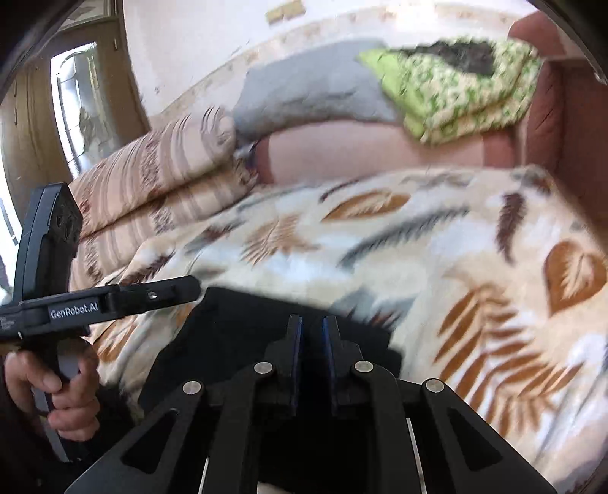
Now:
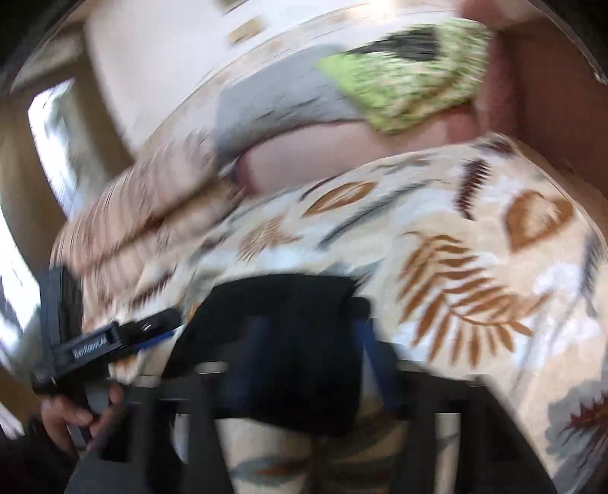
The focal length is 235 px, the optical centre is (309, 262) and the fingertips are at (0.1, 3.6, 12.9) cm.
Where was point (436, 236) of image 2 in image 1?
[482, 285]
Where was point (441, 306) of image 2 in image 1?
[479, 372]
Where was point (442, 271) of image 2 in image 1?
[485, 329]
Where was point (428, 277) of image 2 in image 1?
[470, 335]
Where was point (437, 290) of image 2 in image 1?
[478, 351]
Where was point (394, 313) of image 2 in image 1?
[429, 372]
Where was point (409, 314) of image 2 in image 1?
[446, 377]
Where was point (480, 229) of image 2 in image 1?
[521, 279]
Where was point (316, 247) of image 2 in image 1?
[337, 264]
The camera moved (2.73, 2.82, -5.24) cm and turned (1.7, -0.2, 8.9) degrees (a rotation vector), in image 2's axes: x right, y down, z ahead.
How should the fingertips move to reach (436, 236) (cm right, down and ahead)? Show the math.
In image 1: (482, 285)
Lens distortion: too large to triangulate
Depth by eye ≈ 22.1 cm
Right of the camera ≈ 13.4 cm
Down from the camera ≈ -2.7 cm
Offset = (right, down, depth) - fingertips = (13.4, -2.7, 22.1) - (0.1, 3.6, 12.9) = (13.3, -6.3, 9.2) cm
Would closing now pinch that exact spot? no
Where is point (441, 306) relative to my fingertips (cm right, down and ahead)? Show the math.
In image 1: (479, 372)
Lens distortion: too large to triangulate
Depth by eye ≈ 18.0 cm
Right of the camera ≈ 11.5 cm
Down from the camera ≈ 3.9 cm
Offset = (right, down, depth) - fingertips = (11.5, 3.9, 18.0) - (0.1, 3.6, 12.9) = (11.4, 0.3, 5.1) cm
Would closing now pinch that exact spot? no
